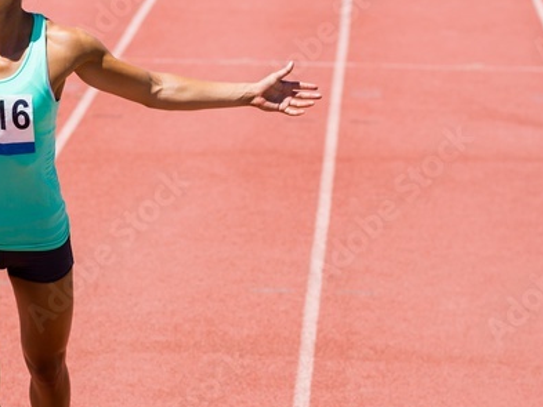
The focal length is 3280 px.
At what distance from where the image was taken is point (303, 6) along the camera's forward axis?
3307 cm

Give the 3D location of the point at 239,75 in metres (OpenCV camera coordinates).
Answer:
(-0.27, -1.10, 28.14)

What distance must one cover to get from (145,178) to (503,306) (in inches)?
185

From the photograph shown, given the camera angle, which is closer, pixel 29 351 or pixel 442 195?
pixel 29 351

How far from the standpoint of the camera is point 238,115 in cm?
2556

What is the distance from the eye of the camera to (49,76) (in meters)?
11.2

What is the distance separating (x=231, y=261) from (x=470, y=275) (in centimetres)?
141

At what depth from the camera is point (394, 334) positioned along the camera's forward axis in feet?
56.7

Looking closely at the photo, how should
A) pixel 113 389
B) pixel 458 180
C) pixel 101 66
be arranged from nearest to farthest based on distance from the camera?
pixel 101 66 → pixel 113 389 → pixel 458 180

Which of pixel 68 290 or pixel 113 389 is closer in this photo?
pixel 68 290

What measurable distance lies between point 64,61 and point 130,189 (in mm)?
10582

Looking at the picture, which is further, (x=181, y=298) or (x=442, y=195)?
(x=442, y=195)

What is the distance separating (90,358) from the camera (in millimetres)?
16482

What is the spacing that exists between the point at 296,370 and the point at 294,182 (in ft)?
19.6

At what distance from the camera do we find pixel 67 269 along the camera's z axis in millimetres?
11788

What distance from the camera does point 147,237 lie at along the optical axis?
20008 mm

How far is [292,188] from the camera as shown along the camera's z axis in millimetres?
21944

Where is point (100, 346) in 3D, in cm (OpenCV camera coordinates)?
(-88, 73, 1675)

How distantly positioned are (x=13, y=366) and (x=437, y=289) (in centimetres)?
332

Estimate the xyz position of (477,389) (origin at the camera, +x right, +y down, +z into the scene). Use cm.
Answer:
(101, 91, 1605)

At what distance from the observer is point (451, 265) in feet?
63.8

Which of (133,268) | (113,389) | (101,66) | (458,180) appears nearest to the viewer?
(101,66)

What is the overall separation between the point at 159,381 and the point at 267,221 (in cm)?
483
